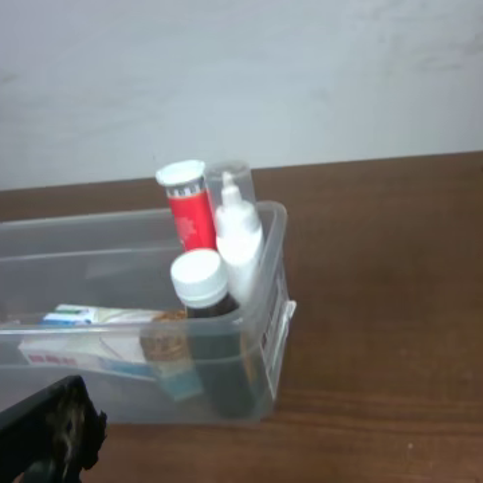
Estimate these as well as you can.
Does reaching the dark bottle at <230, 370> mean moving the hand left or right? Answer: That's left.
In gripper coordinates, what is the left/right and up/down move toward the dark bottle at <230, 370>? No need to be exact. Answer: The gripper should go 4cm left and 11cm down.
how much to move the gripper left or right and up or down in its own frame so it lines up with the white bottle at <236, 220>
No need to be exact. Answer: Go 4cm left and 4cm down.
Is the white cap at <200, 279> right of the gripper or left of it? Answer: The answer is left.
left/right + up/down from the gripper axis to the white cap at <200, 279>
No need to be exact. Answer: It's 6cm left and 6cm down.
